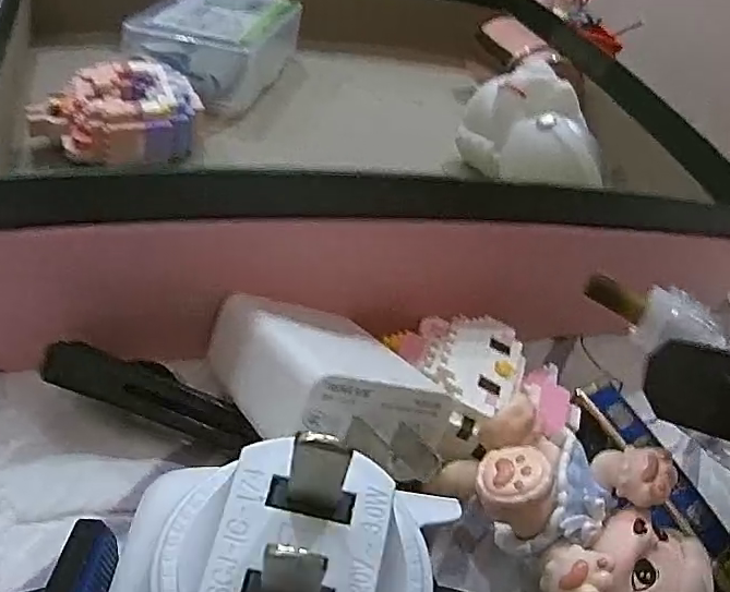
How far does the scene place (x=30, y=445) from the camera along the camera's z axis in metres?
0.141

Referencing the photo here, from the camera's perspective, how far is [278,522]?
75mm

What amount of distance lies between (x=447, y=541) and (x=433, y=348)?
51 mm

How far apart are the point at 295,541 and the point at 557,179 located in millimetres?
195

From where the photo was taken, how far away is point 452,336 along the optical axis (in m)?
0.178

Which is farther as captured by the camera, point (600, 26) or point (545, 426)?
point (600, 26)

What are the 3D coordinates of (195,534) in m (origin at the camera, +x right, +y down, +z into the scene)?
(-0.020, 0.029, 0.077)

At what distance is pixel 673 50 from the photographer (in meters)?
1.468

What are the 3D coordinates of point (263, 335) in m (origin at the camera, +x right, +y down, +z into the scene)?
(-0.022, 0.009, 0.147)

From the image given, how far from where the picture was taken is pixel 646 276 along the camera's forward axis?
0.218 metres

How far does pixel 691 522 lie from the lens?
16.0 cm

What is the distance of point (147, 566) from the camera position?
0.085 meters

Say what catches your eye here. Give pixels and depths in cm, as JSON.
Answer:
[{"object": "white charger", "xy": [315, 364], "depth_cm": 13.4}, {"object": "doll", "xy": [621, 572], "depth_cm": 12.9}, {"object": "block kitten", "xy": [468, 354], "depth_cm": 17.4}]

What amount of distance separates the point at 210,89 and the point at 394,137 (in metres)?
0.083

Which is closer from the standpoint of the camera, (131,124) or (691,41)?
(131,124)

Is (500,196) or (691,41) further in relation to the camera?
(691,41)

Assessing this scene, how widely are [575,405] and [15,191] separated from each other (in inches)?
5.94

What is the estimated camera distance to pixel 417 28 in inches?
14.76
